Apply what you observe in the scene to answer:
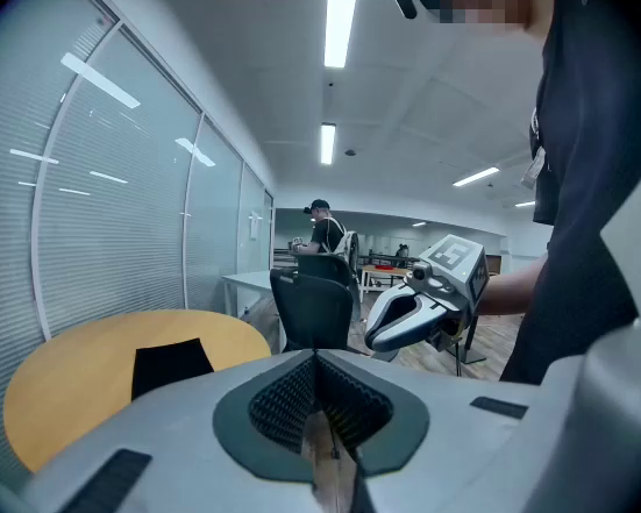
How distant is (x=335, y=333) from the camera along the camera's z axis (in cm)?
58.7

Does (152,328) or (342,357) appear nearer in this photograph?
(342,357)

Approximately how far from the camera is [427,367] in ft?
4.575

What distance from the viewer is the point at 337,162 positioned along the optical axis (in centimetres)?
401.8

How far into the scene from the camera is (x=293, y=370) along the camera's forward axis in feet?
0.270

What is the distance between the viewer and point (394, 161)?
148.13 inches

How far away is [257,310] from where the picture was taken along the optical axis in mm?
2856

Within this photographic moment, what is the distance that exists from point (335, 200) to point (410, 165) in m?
2.048

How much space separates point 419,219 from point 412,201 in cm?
47.4

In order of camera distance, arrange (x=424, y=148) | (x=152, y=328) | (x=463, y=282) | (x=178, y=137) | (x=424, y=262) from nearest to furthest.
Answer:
(x=463, y=282)
(x=424, y=262)
(x=152, y=328)
(x=178, y=137)
(x=424, y=148)

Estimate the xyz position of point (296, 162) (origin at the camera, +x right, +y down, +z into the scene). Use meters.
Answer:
(-0.574, -2.316, 4.002)

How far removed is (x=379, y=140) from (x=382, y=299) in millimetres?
3888

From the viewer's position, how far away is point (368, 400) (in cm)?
6.2

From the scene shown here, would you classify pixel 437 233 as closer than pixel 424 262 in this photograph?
No

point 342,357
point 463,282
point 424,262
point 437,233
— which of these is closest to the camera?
point 342,357

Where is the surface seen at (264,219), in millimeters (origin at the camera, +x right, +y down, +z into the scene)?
(-1221, -829, 3714)

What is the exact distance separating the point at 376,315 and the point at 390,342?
4.5 centimetres

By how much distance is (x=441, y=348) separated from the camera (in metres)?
0.219

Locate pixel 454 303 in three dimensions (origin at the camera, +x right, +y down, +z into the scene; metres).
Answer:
(0.168, 0.057, 0.189)

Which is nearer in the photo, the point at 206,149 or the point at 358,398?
the point at 358,398

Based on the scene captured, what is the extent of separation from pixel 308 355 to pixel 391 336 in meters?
0.129

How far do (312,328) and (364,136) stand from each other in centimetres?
366.2

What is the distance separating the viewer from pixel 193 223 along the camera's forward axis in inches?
53.48
